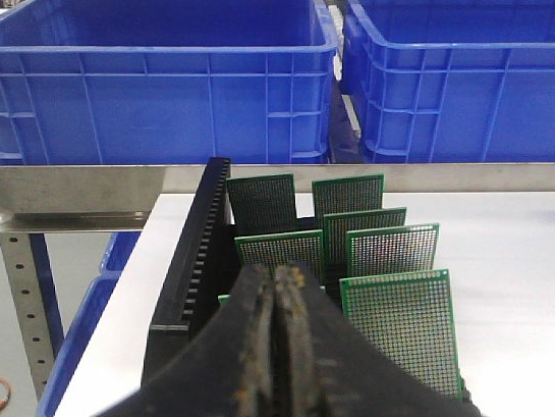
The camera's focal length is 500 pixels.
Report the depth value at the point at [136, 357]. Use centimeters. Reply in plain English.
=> I'd say 37.3 cm.
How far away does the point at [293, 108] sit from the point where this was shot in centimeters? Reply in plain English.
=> About 56.5 cm from the camera.
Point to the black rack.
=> [195, 265]
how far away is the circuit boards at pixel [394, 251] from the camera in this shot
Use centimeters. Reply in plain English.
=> Estimated at 34.9 cm.
